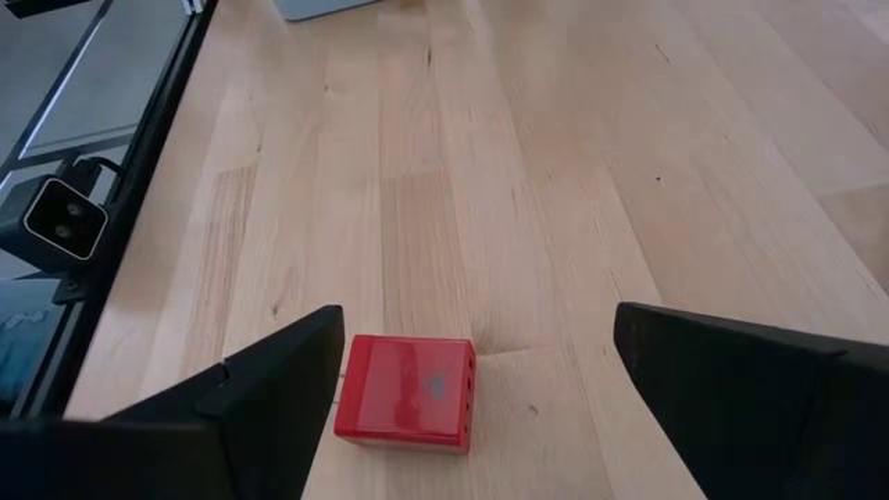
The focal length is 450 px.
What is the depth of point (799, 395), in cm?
5.9
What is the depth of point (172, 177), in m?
0.35
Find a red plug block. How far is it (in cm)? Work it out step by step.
Pixel: (409, 384)
Opposite edges: (401, 446), (409, 338)
Apparent size = sqrt((409 - 401)^2 + (446 - 338)^2) = 108 px
Physical size ≈ 4.5 cm
Depth = focal length * physical size / apparent size = 450 * 4.5 / 108 = 18.8 cm
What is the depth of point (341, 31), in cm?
41.6
